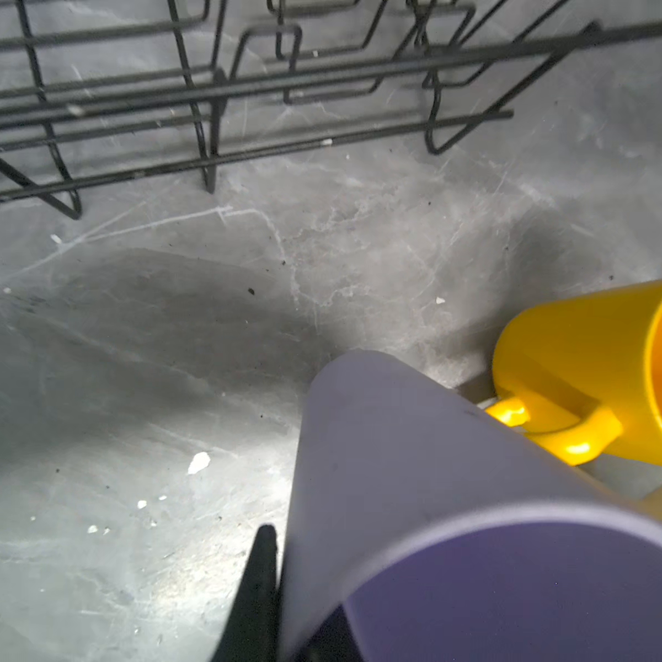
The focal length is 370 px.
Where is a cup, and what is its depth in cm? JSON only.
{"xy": [614, 346], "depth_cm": 15.6}
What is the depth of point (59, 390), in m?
0.202
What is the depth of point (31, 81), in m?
0.210
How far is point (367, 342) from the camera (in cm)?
23.1
